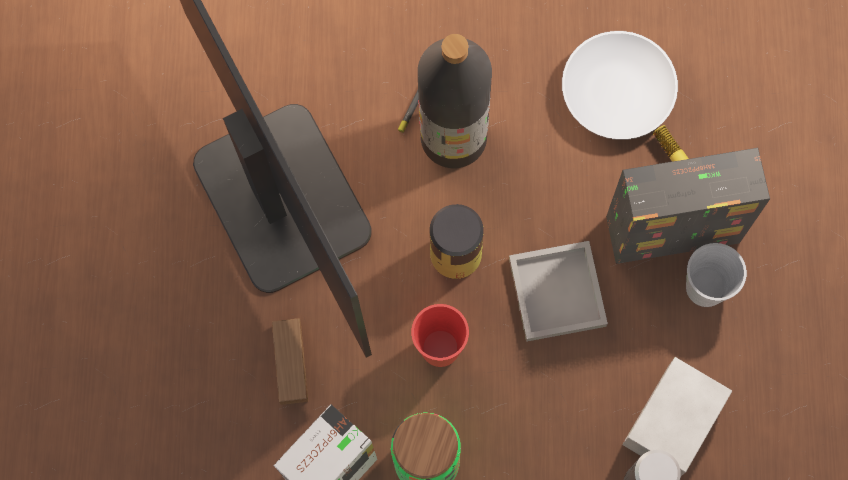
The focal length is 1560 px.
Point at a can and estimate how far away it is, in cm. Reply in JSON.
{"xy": [456, 241], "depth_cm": 189.3}
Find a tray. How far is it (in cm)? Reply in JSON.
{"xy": [557, 291], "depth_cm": 199.7}
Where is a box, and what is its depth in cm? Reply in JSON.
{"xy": [678, 414], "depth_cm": 189.3}
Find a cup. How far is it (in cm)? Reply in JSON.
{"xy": [440, 334], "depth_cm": 198.3}
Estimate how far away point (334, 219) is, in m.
2.02
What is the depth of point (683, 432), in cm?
188.7
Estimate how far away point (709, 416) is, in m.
1.89
